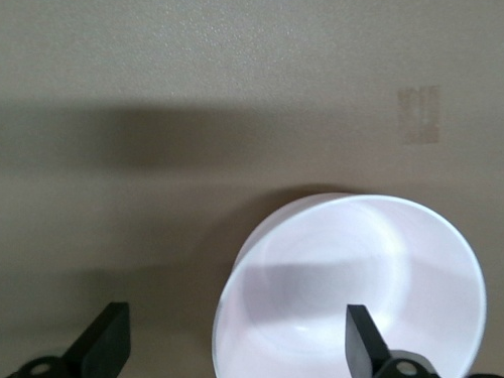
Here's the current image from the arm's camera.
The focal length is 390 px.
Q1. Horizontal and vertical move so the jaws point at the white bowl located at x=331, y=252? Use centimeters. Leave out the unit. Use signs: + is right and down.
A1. +4.5, -1.6

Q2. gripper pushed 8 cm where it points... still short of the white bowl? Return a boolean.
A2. false

